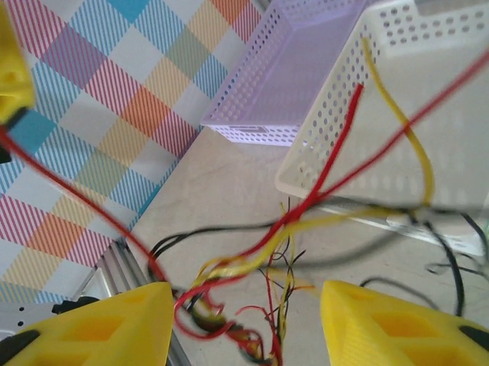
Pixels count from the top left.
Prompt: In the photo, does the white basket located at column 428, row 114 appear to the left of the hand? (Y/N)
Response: N.

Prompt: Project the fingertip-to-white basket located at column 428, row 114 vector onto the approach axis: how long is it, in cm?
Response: 29.6

